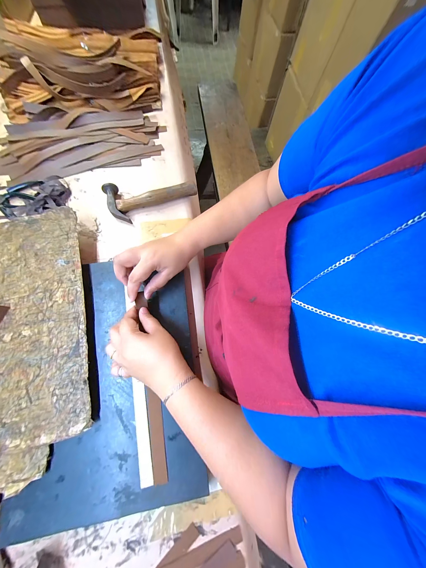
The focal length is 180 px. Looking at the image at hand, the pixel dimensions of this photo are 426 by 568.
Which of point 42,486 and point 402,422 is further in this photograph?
point 42,486

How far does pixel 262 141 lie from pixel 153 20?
3.672 ft

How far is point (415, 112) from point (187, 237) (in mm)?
277

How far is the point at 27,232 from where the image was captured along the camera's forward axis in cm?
35.5

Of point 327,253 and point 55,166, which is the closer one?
point 327,253

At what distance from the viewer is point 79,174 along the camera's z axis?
0.438m

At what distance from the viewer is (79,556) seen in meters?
0.271

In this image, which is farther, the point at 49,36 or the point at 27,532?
the point at 49,36

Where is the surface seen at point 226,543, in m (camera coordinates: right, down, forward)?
(0.021, 0.397, 0.283)

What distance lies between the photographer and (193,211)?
1.512ft

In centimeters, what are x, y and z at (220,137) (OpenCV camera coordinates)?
(3.2, -63.6, 80.0)

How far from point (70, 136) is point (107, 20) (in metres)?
0.557

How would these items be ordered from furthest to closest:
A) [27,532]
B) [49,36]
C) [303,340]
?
[49,36]
[27,532]
[303,340]

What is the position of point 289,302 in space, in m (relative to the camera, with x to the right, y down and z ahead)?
(0.077, 0.018, 0.186)

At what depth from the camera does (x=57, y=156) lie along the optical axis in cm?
43.1

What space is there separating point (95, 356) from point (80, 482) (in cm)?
17.8

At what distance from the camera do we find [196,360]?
34.8cm

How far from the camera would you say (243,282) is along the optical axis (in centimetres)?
21.1

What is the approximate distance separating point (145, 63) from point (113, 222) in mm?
478

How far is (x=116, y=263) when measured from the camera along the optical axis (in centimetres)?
29.1

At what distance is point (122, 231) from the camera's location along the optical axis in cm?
41.6

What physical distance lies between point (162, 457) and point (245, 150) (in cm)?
100.0

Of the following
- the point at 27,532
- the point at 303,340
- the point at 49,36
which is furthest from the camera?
the point at 49,36
